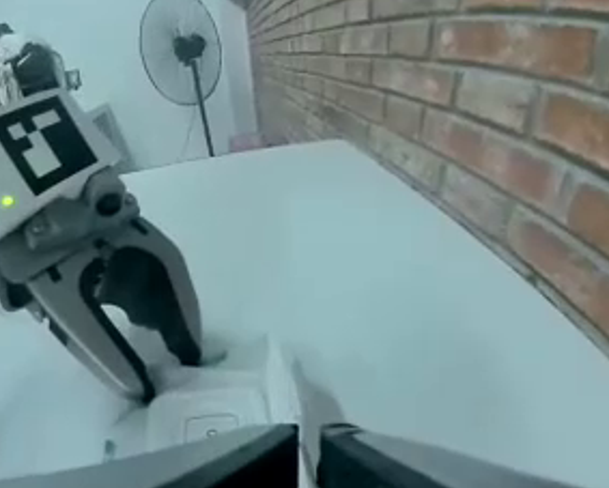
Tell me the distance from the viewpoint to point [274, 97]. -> approx. 159.7 cm
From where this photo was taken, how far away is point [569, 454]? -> approx. 15.5 cm
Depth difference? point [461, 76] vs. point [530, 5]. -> approx. 11.8 cm
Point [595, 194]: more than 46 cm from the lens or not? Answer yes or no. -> no
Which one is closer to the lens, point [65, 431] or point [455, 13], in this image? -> point [65, 431]
